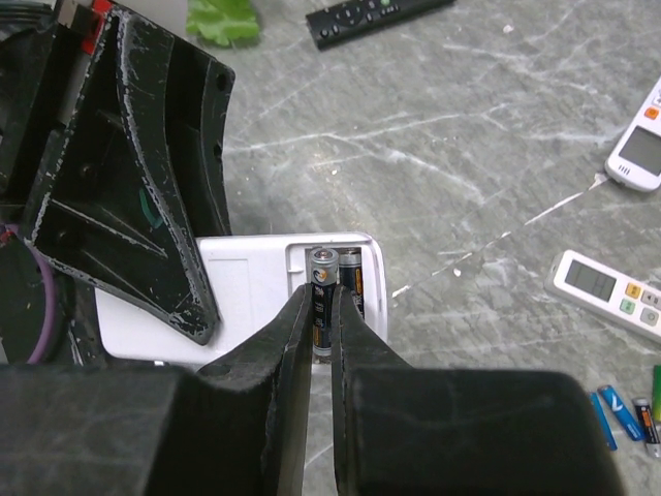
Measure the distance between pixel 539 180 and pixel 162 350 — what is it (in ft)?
1.124

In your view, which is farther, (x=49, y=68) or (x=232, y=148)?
(x=232, y=148)

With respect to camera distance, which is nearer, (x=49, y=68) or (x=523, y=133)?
(x=49, y=68)

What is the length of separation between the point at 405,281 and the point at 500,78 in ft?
0.737

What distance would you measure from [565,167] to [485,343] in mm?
180

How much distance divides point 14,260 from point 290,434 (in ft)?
1.324

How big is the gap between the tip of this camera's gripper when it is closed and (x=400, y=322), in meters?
0.210

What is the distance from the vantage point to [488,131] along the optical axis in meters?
0.383

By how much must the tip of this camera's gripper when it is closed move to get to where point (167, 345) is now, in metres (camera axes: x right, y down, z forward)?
(-0.068, 0.024, 0.024)

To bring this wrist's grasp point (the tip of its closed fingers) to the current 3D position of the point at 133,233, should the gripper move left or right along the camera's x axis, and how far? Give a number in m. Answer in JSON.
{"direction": "left", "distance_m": 0.077}

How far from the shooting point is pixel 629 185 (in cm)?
35.3

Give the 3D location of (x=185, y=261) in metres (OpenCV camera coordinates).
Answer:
(-0.059, 0.006, 0.157)

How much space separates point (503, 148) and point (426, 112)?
0.264ft

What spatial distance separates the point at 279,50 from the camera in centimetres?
41.2

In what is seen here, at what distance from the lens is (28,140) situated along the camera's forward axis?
15.3 centimetres

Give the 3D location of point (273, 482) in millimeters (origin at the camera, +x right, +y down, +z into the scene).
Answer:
(-11, 40, 68)

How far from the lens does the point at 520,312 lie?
34.4cm

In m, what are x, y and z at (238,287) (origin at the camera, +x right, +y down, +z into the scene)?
(-0.039, 0.016, 0.160)

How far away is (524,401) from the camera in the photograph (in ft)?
0.105

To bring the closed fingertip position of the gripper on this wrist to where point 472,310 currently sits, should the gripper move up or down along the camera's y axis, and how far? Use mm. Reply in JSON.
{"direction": "down", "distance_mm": 37}

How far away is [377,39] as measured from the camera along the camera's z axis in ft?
1.347

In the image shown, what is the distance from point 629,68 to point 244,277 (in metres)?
0.441

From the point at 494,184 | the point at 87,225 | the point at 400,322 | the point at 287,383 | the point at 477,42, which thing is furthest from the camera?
the point at 477,42

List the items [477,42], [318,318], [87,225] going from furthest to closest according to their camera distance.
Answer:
[477,42] > [87,225] > [318,318]

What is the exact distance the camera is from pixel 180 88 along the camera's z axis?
0.172 metres

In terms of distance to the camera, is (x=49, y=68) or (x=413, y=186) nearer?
(x=49, y=68)

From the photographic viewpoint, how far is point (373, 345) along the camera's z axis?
0.295ft
